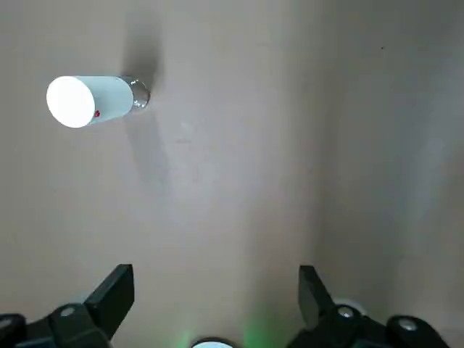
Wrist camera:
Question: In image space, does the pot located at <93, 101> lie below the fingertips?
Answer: No

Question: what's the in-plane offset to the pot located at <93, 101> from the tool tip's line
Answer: Left 0.159m / up 0.118m

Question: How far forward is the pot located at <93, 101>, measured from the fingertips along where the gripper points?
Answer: Approx. 0.187m

